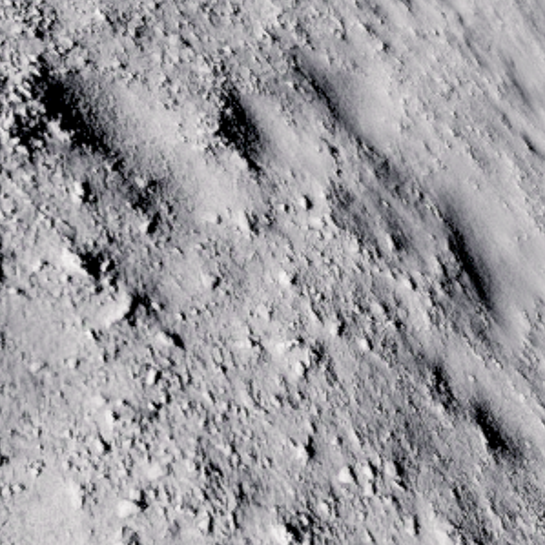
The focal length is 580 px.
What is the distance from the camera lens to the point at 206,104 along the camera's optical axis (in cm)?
349

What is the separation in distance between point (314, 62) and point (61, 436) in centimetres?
354

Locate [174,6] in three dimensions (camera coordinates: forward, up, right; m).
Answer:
(3.92, 1.79, -0.64)

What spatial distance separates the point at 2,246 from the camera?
2275 mm

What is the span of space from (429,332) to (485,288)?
36.9 inches

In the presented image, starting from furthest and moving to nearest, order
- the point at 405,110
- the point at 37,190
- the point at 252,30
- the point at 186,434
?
the point at 405,110 > the point at 252,30 > the point at 37,190 > the point at 186,434

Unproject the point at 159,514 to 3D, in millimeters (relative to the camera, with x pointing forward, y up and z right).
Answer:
(2026, -805, -366)

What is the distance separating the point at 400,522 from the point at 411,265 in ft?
5.53

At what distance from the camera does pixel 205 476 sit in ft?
7.17

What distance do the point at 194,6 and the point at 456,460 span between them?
3.38 meters

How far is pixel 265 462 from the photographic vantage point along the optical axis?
7.71ft

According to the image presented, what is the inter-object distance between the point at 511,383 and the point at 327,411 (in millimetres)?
1573

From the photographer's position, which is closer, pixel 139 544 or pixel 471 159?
pixel 139 544

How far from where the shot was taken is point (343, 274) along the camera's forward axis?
329cm

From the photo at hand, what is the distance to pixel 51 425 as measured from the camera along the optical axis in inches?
79.1

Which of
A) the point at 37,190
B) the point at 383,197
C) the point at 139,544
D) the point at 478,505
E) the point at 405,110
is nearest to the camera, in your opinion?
the point at 139,544

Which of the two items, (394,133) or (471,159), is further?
(471,159)

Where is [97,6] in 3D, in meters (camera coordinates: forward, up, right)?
(3.45, 1.55, -1.00)

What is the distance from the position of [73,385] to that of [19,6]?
2090mm

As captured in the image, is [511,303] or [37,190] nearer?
[37,190]

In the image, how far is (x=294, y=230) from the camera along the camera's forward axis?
3.27 metres

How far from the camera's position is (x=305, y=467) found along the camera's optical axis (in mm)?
2433

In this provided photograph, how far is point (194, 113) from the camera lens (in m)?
3.37
